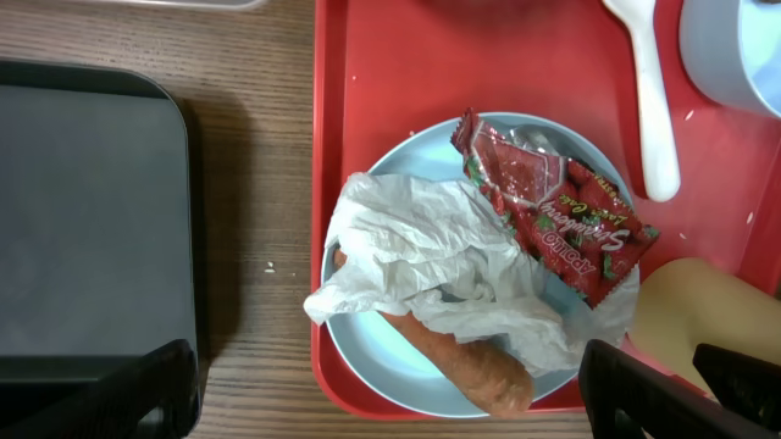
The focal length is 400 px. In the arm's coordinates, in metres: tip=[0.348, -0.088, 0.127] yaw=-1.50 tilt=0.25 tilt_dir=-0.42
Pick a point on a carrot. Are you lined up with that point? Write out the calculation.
Carrot: at (483, 371)
Spot straight below the gripper: (366, 250)
Error right in the picture ≈ 0.067 m
Error up in the picture ≈ -0.079 m
Picture right, in the arm's axes = (cos(yaw), sin(yaw)) = (cos(-1.50), sin(-1.50)) = (0.071, -0.997)
Picture up, in the arm's axes = (-sin(yaw), cos(yaw)) = (0.997, 0.071)
Move = error right × picture right + error up × picture up = 0.067 × (0.071, -0.997) + (-0.079) × (0.997, 0.071) = (-0.074, -0.072) m
Goal = tip + move = (0.348, -0.088) + (-0.074, -0.072) = (0.274, -0.160) m
Distance to move = √((-0.074)² + (-0.072)²) = 0.103 m
Lined up (within 0.02 m)? 0.103 ≥ 0.02, so no
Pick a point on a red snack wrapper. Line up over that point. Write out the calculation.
Red snack wrapper: at (576, 227)
Spot straight below the gripper: (366, 250)
Error right in the picture ≈ 0.119 m
Error up in the picture ≈ 0.001 m
Picture right, in the arm's axes = (cos(yaw), sin(yaw)) = (cos(-1.50), sin(-1.50)) = (0.071, -0.997)
Picture up, in the arm's axes = (-sin(yaw), cos(yaw)) = (0.997, 0.071)
Move = error right × picture right + error up × picture up = 0.119 × (0.071, -0.997) + 0.001 × (0.997, 0.071) = (0.009, -0.119) m
Goal = tip + move = (0.348, -0.088) + (0.009, -0.119) = (0.357, -0.207) m
Distance to move = √(0.009² + (-0.119)²) = 0.119 m
Lined up before moving (within 0.02 m)? 0.119 ≥ 0.02, so no
